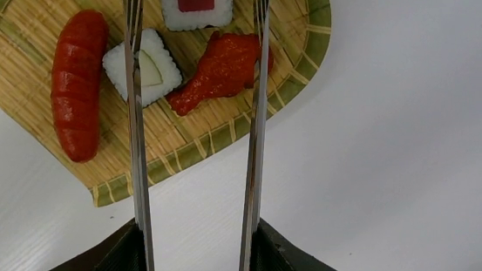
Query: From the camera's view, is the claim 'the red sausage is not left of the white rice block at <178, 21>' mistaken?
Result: yes
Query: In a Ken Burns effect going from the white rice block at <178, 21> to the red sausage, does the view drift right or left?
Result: left
